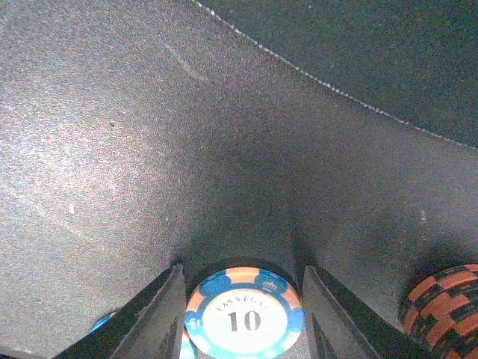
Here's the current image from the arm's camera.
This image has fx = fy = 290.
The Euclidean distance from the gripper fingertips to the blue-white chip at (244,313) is 9 millimetres.
